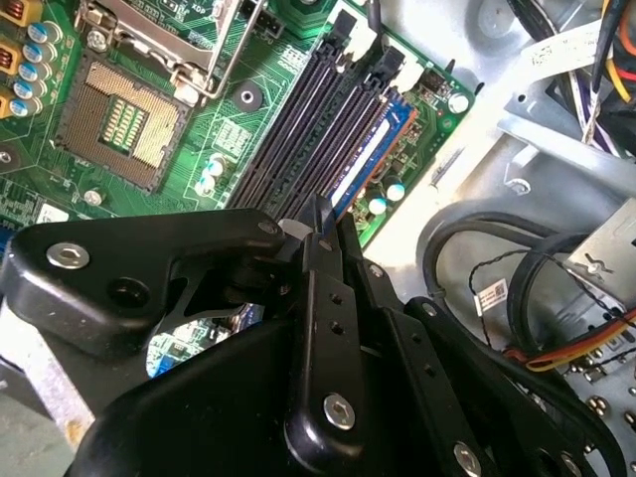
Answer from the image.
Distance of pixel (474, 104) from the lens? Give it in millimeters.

170 millimeters.

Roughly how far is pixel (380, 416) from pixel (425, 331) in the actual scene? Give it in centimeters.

2.9 centimeters.

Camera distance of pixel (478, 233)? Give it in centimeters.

20.7 centimeters.

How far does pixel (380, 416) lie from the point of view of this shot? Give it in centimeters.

7.5 centimeters.

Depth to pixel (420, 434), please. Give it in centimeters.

6.8 centimeters.

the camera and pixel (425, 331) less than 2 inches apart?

No.

